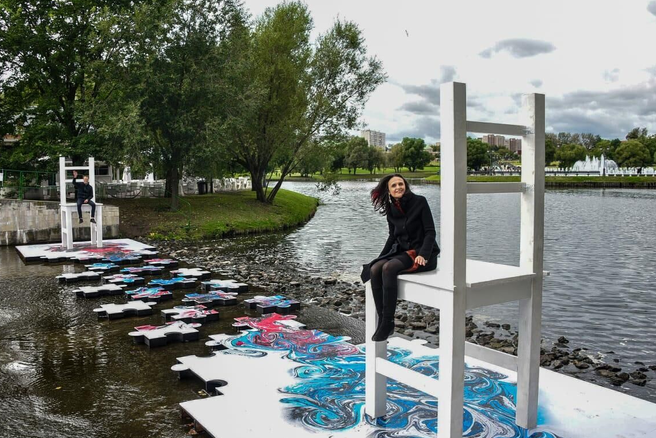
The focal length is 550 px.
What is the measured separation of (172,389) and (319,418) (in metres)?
2.01

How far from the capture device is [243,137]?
35231mm

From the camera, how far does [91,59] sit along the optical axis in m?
27.8

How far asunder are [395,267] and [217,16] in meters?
27.4

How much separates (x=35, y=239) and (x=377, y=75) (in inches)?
966

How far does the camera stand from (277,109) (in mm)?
35608

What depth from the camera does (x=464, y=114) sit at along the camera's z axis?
15.4 feet

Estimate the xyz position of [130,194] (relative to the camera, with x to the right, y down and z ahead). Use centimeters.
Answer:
(-1211, -152, 3364)

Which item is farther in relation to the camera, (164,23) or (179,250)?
(164,23)

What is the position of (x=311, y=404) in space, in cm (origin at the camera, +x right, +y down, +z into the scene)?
(-17, 197, 583)

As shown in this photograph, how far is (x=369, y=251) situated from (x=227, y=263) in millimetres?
6725

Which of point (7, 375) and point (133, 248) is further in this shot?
point (133, 248)

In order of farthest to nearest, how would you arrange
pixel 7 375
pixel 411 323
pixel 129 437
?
pixel 411 323 > pixel 7 375 > pixel 129 437

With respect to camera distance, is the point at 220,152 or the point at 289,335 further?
the point at 220,152

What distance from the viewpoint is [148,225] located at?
2510cm

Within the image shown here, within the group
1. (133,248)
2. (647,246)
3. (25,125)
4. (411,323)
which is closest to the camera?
(411,323)

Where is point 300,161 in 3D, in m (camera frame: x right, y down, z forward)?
(-1.94, -3.99, 38.31)

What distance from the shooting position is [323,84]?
37.7 metres

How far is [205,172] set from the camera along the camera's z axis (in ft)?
94.1

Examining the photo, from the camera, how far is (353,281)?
15.6 m

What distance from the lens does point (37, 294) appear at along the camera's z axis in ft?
38.6

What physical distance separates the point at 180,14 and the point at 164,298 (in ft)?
69.0

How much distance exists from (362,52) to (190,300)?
99.7ft
